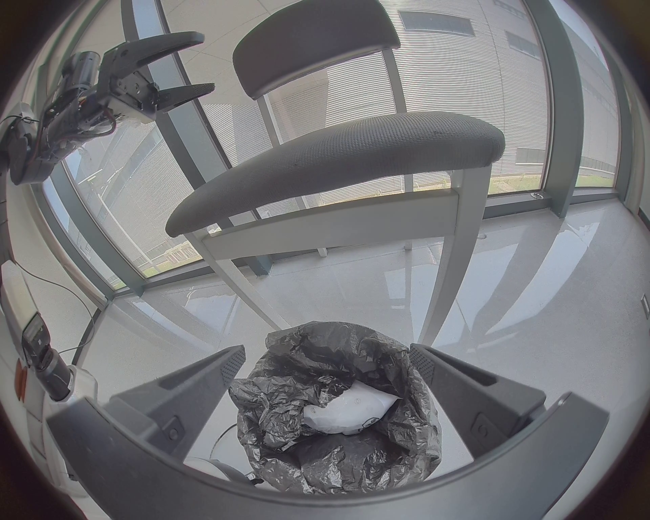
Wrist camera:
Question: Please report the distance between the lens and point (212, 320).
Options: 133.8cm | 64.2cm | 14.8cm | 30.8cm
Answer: 64.2cm

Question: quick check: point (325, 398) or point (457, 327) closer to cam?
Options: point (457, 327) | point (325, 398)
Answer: point (325, 398)

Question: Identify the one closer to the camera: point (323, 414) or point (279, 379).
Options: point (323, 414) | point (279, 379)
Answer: point (323, 414)

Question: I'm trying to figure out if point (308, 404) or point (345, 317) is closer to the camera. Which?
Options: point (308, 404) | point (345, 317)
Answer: point (308, 404)

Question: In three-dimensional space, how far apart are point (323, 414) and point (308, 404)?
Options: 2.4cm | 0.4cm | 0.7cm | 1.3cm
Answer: 2.4cm

